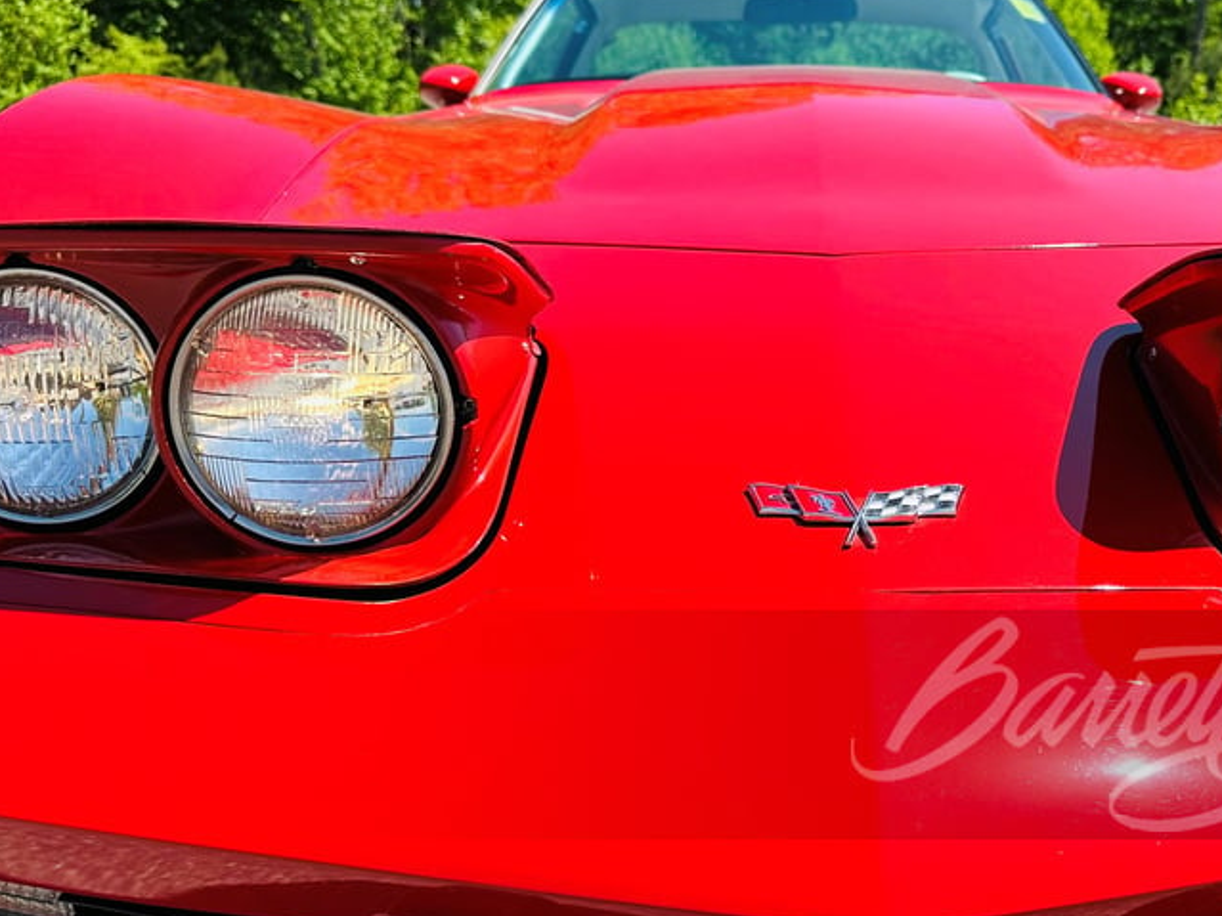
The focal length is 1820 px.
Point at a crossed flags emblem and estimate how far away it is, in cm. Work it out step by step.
Position in the image: (853, 509)
Edges: (748, 501), (957, 507)
Size in the image = √((957 − 748)² + (507 − 501)²) = 209 px
Real size ≈ 10.7 cm
Distance from the camera = focal length × real size ÷ size in the image = 1820 × 10.7 ÷ 209 = 93.2 cm
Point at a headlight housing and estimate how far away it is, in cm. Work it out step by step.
Position in the image: (310, 410)
Edges: (176, 356), (444, 463)
Size in the image = √((444 − 176)² + (463 − 356)²) = 289 px
Real size ≈ 15.0 cm
Distance from the camera = focal length × real size ÷ size in the image = 1820 × 15.0 ÷ 289 = 94.5 cm
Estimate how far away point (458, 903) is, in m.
0.88
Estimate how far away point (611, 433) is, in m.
0.98
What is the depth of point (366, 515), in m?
0.96
